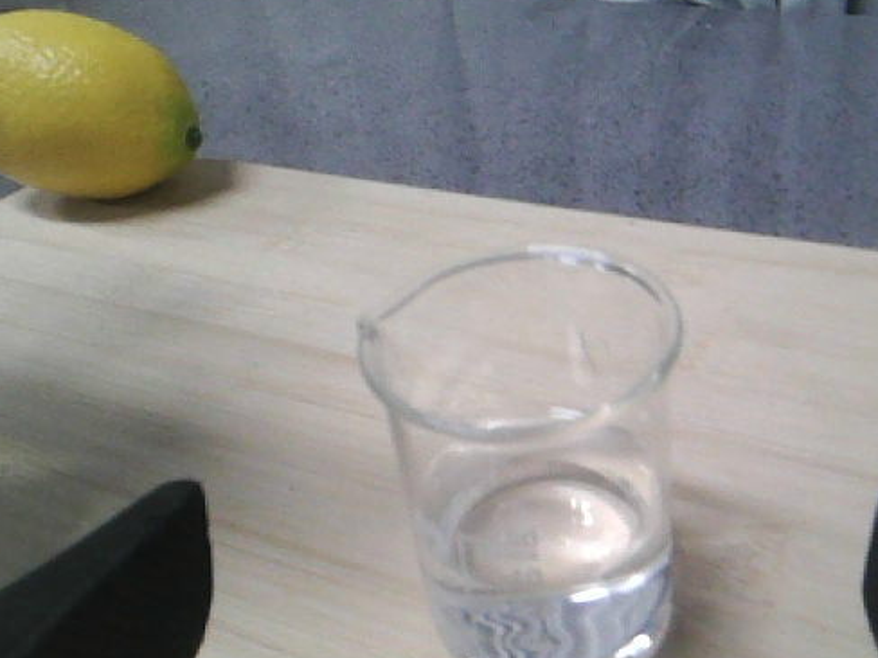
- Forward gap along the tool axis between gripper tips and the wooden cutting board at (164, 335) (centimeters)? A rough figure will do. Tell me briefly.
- Around 13 cm to go.
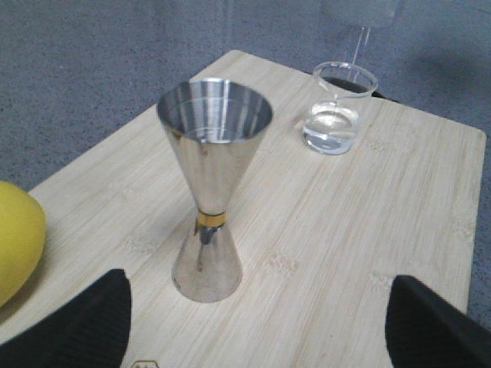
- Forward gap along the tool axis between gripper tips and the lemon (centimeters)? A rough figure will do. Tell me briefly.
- Around 8 cm to go.
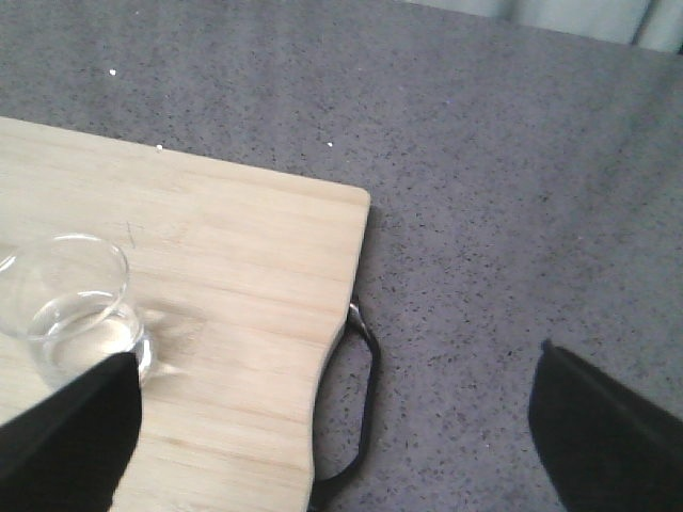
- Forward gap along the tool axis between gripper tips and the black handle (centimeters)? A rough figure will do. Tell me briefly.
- Around 7 cm to go.
